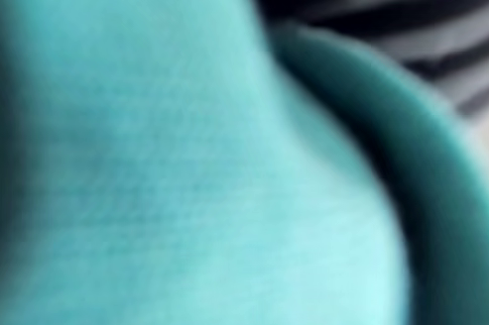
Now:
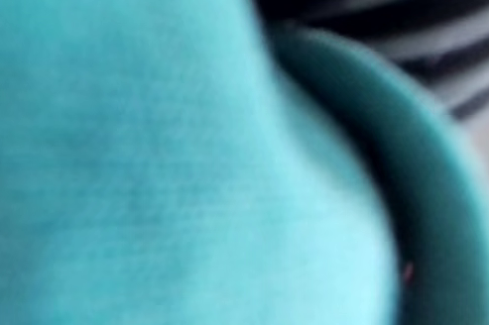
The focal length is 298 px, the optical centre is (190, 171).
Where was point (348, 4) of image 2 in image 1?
on the gripper
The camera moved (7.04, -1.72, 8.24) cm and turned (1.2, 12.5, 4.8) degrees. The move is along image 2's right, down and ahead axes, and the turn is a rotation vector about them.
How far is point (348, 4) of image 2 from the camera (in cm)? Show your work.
Same point in image 1: it moves with the camera, so can't triangulate
Estimated depth ~ 5.7 cm
